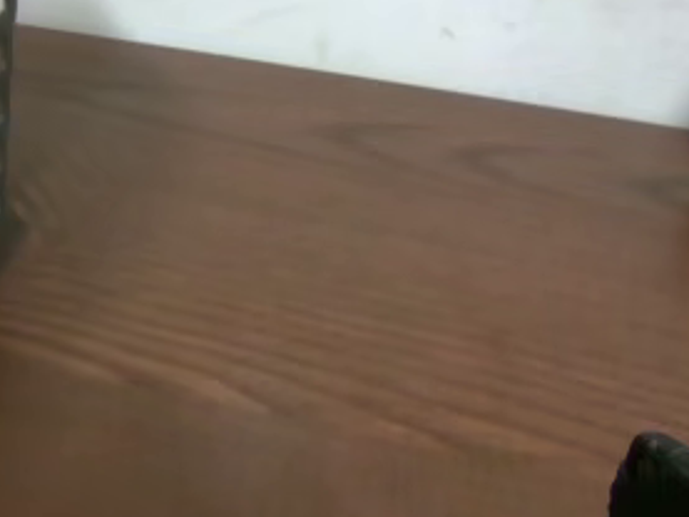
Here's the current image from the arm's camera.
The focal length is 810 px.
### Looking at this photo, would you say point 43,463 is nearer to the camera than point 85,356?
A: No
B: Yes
B: Yes

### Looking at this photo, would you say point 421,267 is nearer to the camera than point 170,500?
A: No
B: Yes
A: No

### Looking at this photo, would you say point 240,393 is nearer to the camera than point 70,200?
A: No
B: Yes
B: Yes

